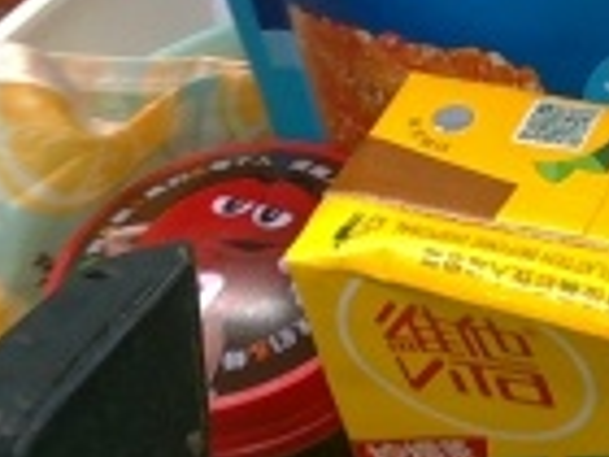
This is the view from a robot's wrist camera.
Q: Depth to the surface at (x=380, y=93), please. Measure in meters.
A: 0.162 meters
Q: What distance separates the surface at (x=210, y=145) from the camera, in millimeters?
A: 201 millimeters
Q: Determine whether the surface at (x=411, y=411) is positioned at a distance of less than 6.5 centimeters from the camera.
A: no
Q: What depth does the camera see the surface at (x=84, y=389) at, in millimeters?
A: 76 millimeters
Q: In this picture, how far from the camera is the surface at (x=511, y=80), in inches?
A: 5.7 inches
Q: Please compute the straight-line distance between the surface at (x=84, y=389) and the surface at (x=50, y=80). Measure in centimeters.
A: 11.6 centimeters
